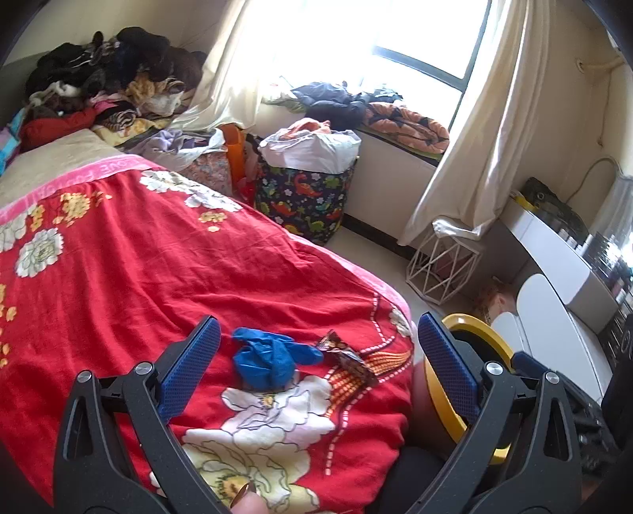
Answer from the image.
- How far away does the spot at <460, 98> sit from the point where this was shot in feet? Round it.
- Roughly 5 ft
- Tell me the depth offset from the spot at <152, 154> to the spot at <415, 170>. (Unit: feet) Round it.
- Roughly 1 ft
- distance from camera to the spot at <352, 84> in feet? Round it.
- Roughly 5 ft
- If I drew a straight line from the spot at <355, 203> to the spot at <352, 84>, how long would it be in feet? Round it.
- Roughly 3 ft
- How do the spot at <188, 302> and the spot at <283, 365> compare, which is closer to the camera?
- The spot at <283, 365>
